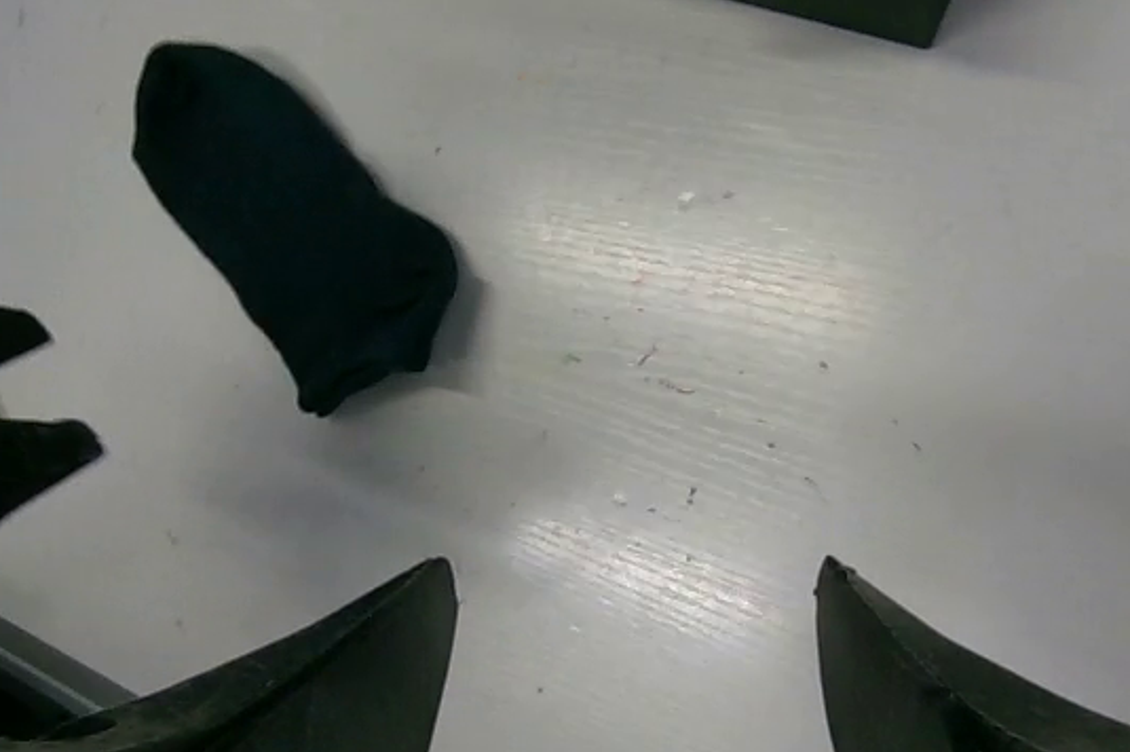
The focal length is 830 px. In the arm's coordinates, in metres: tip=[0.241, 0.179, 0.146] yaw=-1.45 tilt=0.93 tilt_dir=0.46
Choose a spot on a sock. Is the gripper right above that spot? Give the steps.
Sock: pixel (341, 273)
Going straight down, the gripper lands at: (819, 532)
Error right in the picture: about -0.192 m
Error up in the picture: about 0.100 m
Picture right, in the arm's axes = (cos(yaw), sin(yaw)) = (cos(-1.45), sin(-1.45)) = (0.121, -0.993)
Picture up, in the arm's axes = (-sin(yaw), cos(yaw)) = (0.993, 0.121)
Move = error right * picture right + error up * picture up = -0.192 * (0.121, -0.993) + 0.100 * (0.993, 0.121) = (0.076, 0.203) m
Goal = tip + move = (0.241, 0.179) + (0.076, 0.203) = (0.317, 0.382) m
Distance to move = sqrt(0.076^2 + 0.203^2) = 0.217 m
Lined up (within 0.02 m)? 0.217 >= 0.02, so no
